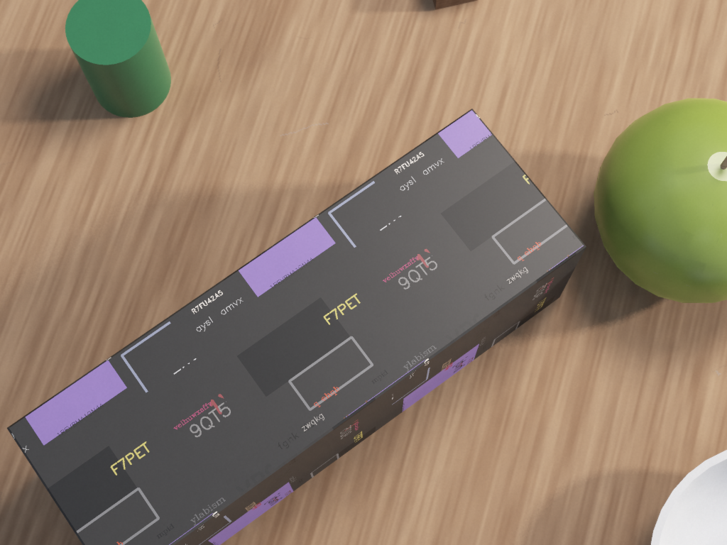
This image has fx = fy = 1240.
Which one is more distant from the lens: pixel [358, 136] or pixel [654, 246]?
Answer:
Pixel [358, 136]
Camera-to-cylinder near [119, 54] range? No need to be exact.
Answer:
50cm
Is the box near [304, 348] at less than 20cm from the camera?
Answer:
No
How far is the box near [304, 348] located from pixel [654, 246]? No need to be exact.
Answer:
14cm
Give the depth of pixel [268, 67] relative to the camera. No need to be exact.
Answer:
55cm
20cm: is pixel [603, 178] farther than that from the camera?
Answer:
Yes
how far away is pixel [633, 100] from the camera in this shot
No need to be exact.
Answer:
55cm
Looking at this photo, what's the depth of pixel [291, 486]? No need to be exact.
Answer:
48cm
